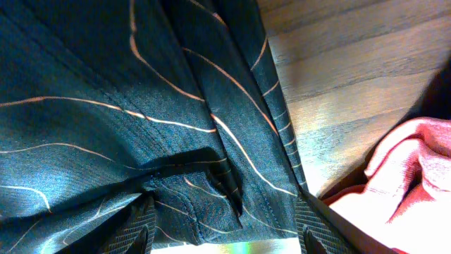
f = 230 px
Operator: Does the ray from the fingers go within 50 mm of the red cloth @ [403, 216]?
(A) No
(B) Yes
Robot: A
